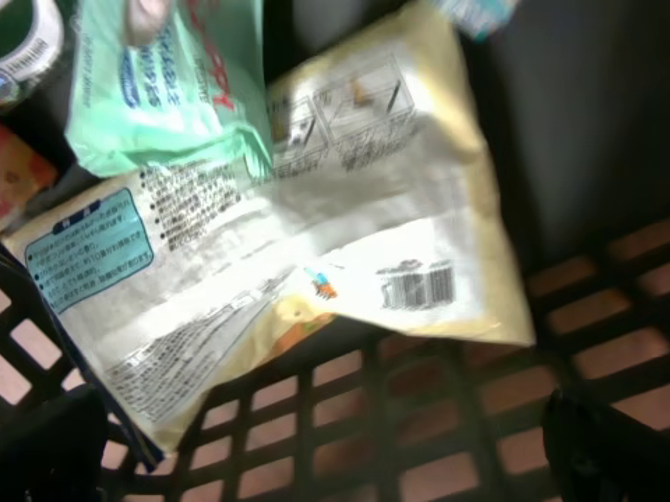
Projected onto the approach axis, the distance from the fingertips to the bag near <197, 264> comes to 7.7 centimetres.
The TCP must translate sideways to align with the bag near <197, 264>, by 4.4 centimetres to the left.
